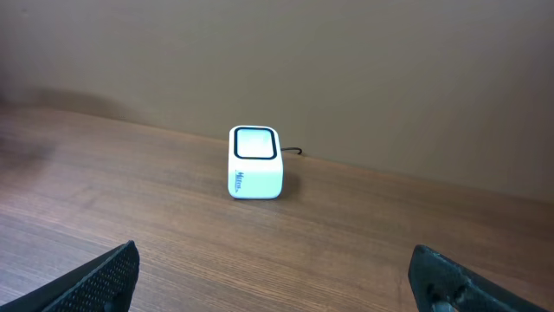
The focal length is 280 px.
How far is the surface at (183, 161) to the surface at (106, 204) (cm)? About 17.5 cm, straight-line.
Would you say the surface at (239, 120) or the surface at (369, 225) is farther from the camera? The surface at (239, 120) is further away.
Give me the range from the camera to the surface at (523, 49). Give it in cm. Roughly 46.2 cm.
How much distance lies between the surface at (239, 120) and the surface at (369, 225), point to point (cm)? The distance is about 37.6 cm.
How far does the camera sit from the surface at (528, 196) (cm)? It's roughly 55.5 cm from the lens.
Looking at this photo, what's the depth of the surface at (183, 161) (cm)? I'd estimate 57.3 cm.
